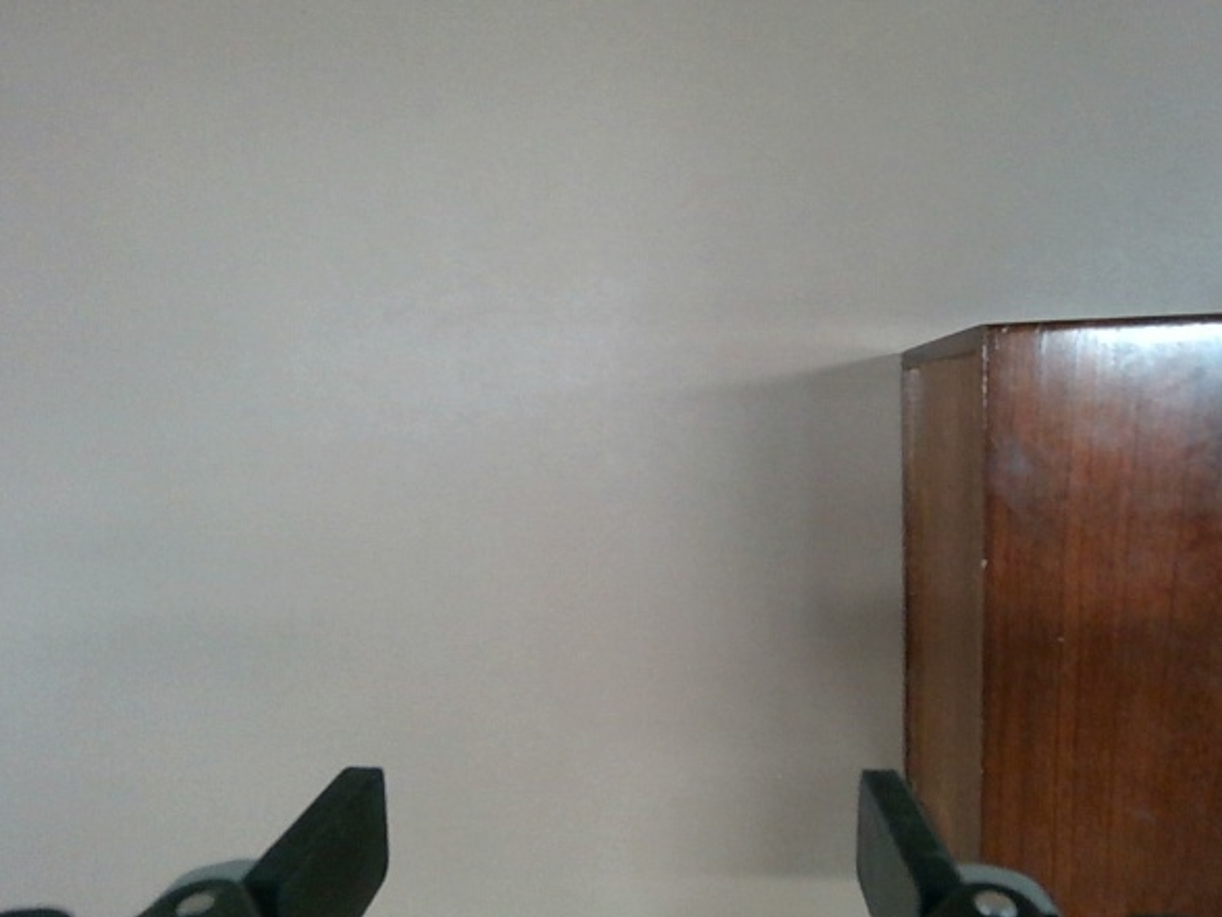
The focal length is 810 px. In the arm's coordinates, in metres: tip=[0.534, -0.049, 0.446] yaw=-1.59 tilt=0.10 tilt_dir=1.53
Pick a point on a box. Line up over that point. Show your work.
Box: at (1123, 624)
Where the gripper would land: (720, 538)
Offset right in the image ~ 0.201 m
Offset up in the image ~ -0.017 m
Image right, in the arm's axes = (cos(yaw), sin(yaw)) = (cos(-1.59), sin(-1.59)) = (-0.019, -1.000)
Image up, in the arm's axes = (-sin(yaw), cos(yaw)) = (1.000, -0.019)
Move = offset right * image right + offset up * image up = 0.201 * (-0.019, -1.000) + (-0.017) * (1.000, -0.019) = (-0.021, -0.201) m
Target = tip + move = (0.534, -0.049) + (-0.021, -0.201) = (0.513, -0.250) m
Distance to move = sqrt((-0.021)**2 + (-0.201)**2) = 0.202 m
Already lined up (within 0.02 m)? 0.202 >= 0.02, so no
